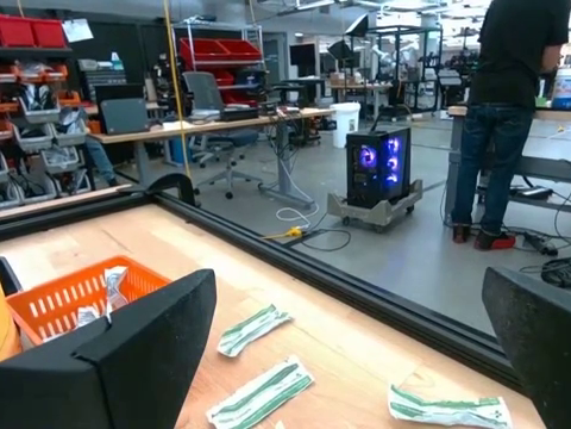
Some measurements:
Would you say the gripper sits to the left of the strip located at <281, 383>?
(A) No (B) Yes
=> A
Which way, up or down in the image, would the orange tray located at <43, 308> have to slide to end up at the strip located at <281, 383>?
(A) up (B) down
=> B
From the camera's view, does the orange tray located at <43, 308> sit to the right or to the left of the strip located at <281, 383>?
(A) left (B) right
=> A
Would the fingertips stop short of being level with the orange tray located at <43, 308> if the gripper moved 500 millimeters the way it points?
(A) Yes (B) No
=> B
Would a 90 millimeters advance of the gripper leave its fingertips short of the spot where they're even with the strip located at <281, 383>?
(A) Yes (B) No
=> A
